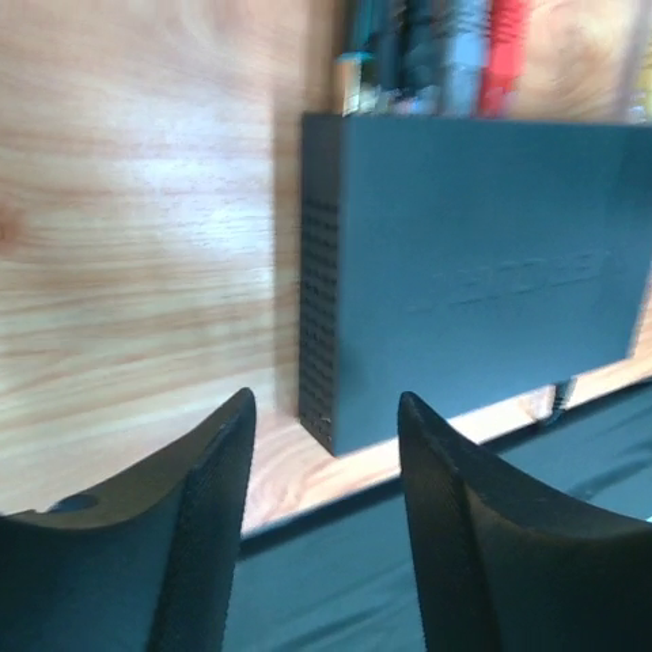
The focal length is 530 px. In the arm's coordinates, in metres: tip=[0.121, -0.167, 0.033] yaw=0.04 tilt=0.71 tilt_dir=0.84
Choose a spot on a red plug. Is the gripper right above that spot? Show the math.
Red plug: at (505, 64)
Where the gripper would land: (283, 366)
Error right in the picture ≈ 0.065 m
Error up in the picture ≈ 0.089 m
Picture right, in the arm's axes = (cos(yaw), sin(yaw)) = (cos(0.04), sin(0.04)) = (0.999, 0.040)
Picture up, in the arm's axes = (-sin(yaw), cos(yaw)) = (-0.040, 0.999)
Move = error right × picture right + error up × picture up = 0.065 × (0.999, 0.040) + 0.089 × (-0.040, 0.999) = (0.061, 0.092) m
Target = tip + move = (0.121, -0.167) + (0.061, 0.092) = (0.182, -0.075) m
Distance to move = √(0.061² + 0.092²) = 0.110 m
Lined up (within 0.02 m)? 0.110 ≥ 0.02, so no
